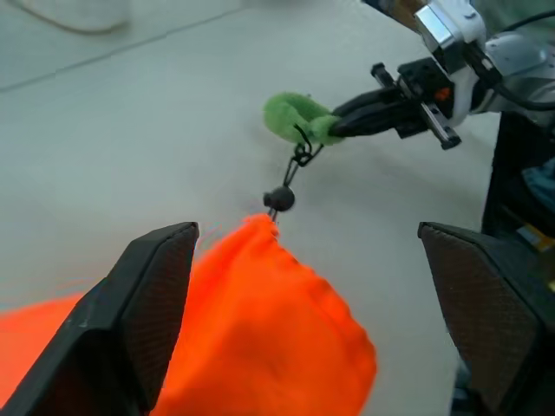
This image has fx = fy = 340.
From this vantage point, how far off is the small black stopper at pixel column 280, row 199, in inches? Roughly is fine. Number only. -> 10
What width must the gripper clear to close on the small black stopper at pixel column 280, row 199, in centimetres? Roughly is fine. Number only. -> 2
